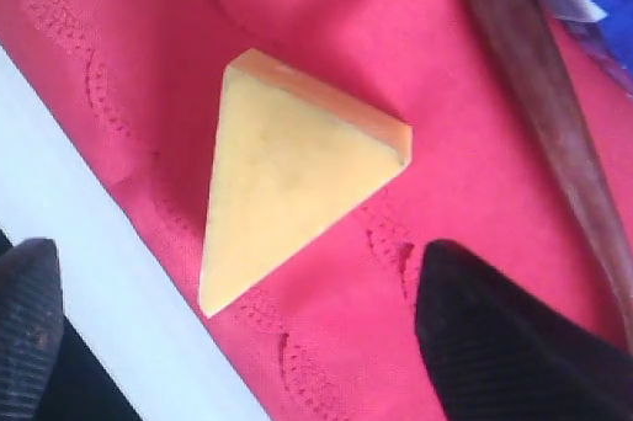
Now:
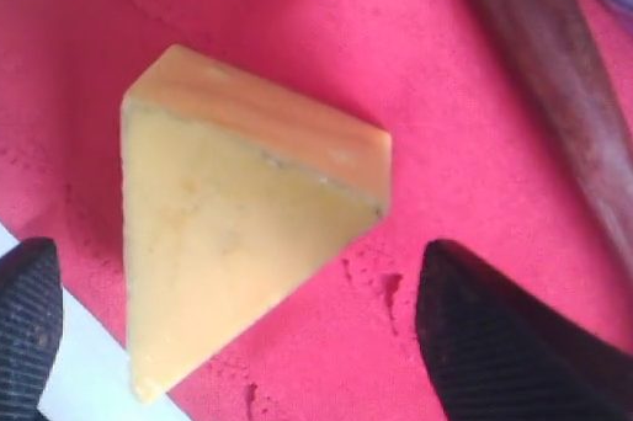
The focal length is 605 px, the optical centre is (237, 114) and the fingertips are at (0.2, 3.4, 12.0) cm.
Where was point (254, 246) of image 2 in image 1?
[308, 185]
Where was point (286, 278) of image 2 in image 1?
[330, 212]
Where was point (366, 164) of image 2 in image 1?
[393, 133]
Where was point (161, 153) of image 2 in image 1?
[249, 109]
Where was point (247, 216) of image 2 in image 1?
[306, 162]
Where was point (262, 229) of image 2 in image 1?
[316, 172]
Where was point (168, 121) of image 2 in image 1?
[257, 85]
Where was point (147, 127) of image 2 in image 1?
[241, 88]
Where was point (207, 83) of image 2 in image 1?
[279, 72]
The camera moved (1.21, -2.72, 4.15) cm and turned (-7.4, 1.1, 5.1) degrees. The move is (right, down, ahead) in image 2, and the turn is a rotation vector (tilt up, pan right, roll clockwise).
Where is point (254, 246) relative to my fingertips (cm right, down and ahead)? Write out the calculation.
Match in image 1: (308, 185)
Lens distortion: small
With the camera's turn undone = (308, 185) rotated by (7.4, -1.1, -5.1) degrees = (298, 101)
Shift in y = 101 - 246 = -145 px
Pixels from centre = 101 - 114 = -13 px
Depth = (focal length * move down - pixels from centre * move ahead) / shift = (605 * (-2.72) - (-13) * 4.15) / (-145) = (-1645.6 - (-53.95)) / (-145) = -1591.65 / (-145) = 11.0 cm
Right of the camera = (x - centre x) * depth / focal length = (254 - 237) * 11.0 / 605 = 0.3 cm
Down from the camera = (y - centre y) * depth / focal length = (246 - 114) * 11.0 / 605 = 2.4 cm
Offset = (right, down, depth) - fingertips = (0.3, 2.4, 11.0) - (0.2, 3.4, 12.0) = (0.1, -1.0, -1.0) cm
Is that point where the fingertips would close? maybe
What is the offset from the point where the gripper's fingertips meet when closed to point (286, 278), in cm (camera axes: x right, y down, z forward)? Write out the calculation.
Match in image 1: (330, 212)
Lens distortion: small
With the camera's turn undone = (330, 212) rotated by (7.4, -1.1, -5.1) degrees = (322, 125)
Shift in y = 125 - 278 = -153 px
Pixels from centre = 125 - 114 = 11 px
Depth = (focal length * move down - pixels from centre * move ahead) / shift = (605 * (-2.72) - 11 * 4.15) / (-153) = (-1645.6 - 45.65) / (-153) = -1691.25 / (-153) = 11.1 cm
Right of the camera = (x - centre x) * depth / focal length = (286 - 237) * 11.1 / 605 = 0.9 cm
Down from the camera = (y - centre y) * depth / focal length = (278 - 114) * 11.1 / 605 = 3.0 cm
Offset = (right, down, depth) - fingertips = (0.9, 3.0, 11.1) - (0.2, 3.4, 12.0) = (0.7, -0.4, -0.9) cm
Is that point where the fingertips would close? yes
